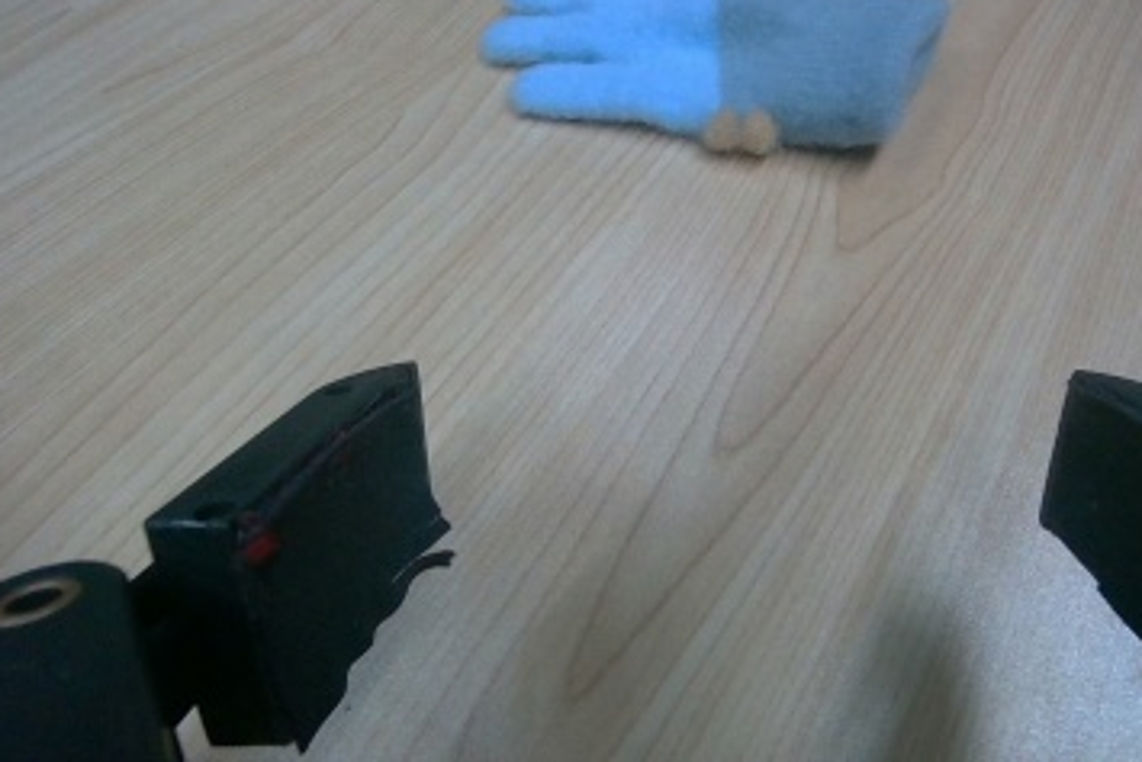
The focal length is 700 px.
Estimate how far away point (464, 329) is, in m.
0.154
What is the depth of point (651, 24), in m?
0.195
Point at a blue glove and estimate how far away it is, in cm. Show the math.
Location: (744, 69)
Opposite edges: (522, 72), (924, 72)
Apparent span = 924 - 522 = 402 px
True span ≈ 11.2 cm
Distance = focal length * true span / apparent span = 700 * 11.2 / 402 = 19.5 cm
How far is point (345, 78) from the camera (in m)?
0.211
